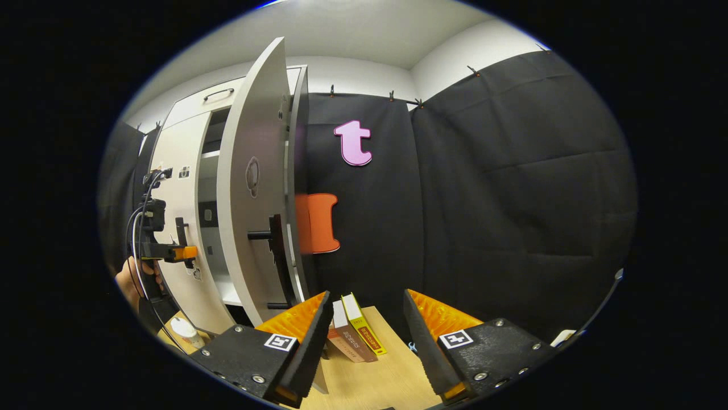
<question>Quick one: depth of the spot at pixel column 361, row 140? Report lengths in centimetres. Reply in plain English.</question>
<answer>From where the picture was taken, the spot at pixel column 361, row 140 is about 81.7 centimetres away.</answer>
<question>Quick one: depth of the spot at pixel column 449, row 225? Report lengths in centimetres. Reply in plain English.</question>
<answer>From where the picture was taken, the spot at pixel column 449, row 225 is about 79.3 centimetres away.</answer>
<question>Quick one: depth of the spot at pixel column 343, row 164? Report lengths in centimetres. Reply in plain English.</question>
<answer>From where the picture was taken, the spot at pixel column 343, row 164 is about 77.2 centimetres away.</answer>
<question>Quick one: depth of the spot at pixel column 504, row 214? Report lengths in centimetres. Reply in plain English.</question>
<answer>From where the picture was taken, the spot at pixel column 504, row 214 is about 55.4 centimetres away.</answer>
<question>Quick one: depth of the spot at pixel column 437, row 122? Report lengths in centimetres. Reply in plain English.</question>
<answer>From where the picture was taken, the spot at pixel column 437, row 122 is about 88.2 centimetres away.</answer>
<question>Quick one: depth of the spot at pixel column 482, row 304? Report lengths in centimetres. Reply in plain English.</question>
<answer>From where the picture was taken, the spot at pixel column 482, row 304 is about 56.4 centimetres away.</answer>
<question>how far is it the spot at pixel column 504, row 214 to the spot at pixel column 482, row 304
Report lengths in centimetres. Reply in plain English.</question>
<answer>From the spot at pixel column 504, row 214 to the spot at pixel column 482, row 304 it is 44.8 centimetres.</answer>
